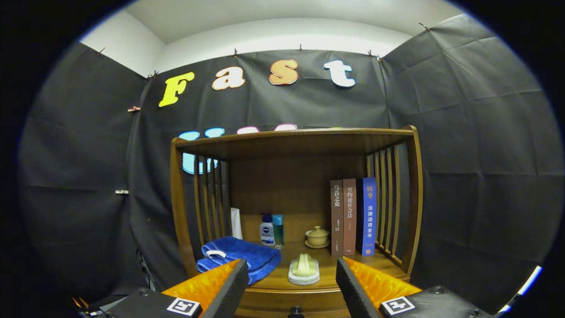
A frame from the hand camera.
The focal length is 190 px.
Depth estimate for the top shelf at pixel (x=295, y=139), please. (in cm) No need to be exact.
About 43 centimeters from the camera.
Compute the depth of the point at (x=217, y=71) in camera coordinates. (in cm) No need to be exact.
120 centimeters, roughly.
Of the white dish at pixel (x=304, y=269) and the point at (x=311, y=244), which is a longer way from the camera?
My answer is the point at (x=311, y=244).
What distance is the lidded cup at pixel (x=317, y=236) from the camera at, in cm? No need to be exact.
Its depth is about 57 centimeters.
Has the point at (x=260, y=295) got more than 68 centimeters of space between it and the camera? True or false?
False.
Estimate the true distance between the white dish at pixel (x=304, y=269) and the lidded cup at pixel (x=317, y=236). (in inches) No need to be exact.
About 8 inches apart.
